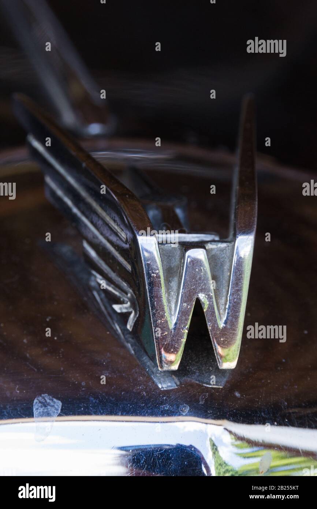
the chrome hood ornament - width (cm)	7.3
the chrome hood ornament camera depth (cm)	29.2
